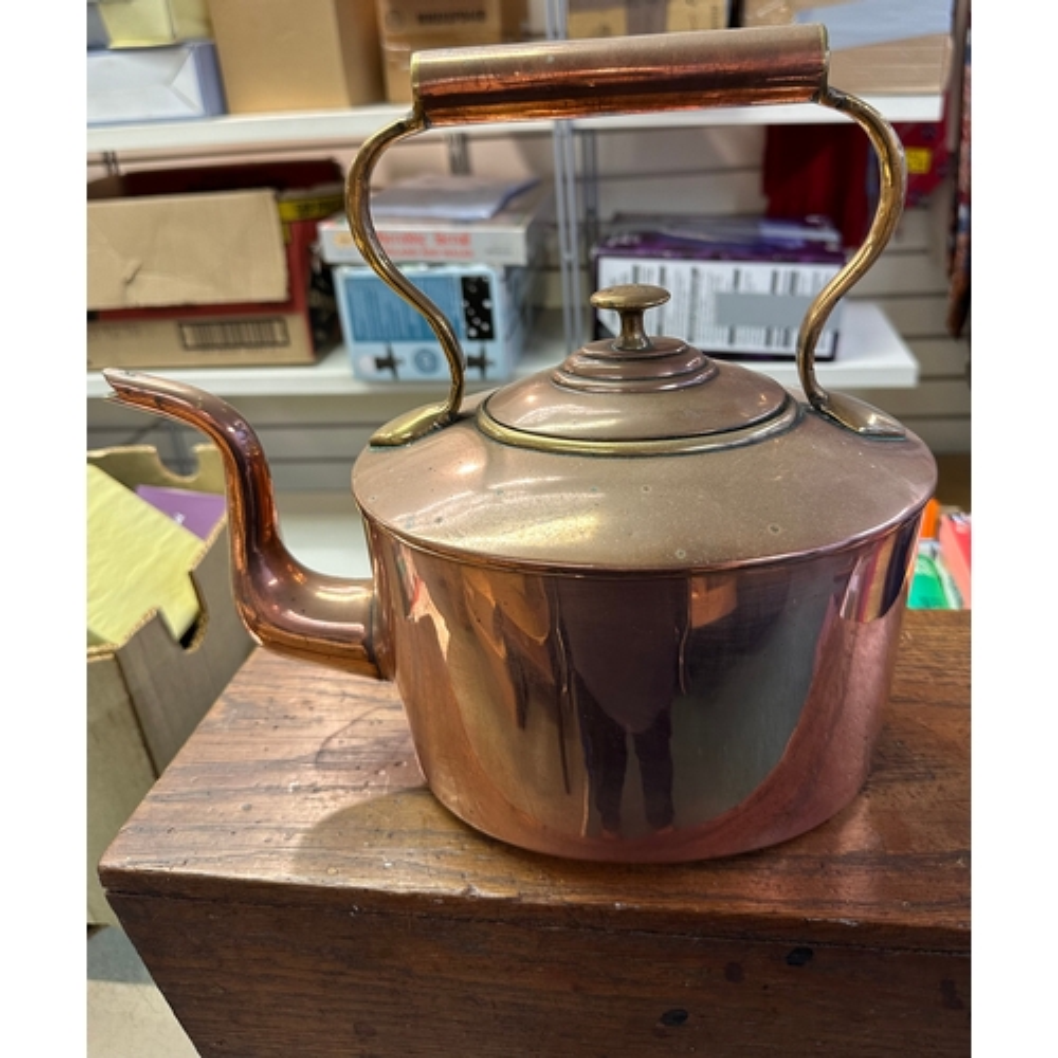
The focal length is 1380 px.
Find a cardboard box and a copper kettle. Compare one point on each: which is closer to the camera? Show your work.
Cardboard box: pixel (155, 673), depth ≈ 76.1 cm
Copper kettle: pixel (614, 527), depth ≈ 45.2 cm
Depths: 45.2 < 76.1
Closer: copper kettle
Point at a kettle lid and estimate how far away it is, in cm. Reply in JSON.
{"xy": [635, 394], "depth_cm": 49.7}
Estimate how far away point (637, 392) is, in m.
0.498
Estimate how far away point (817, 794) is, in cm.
52.2
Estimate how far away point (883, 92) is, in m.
0.842
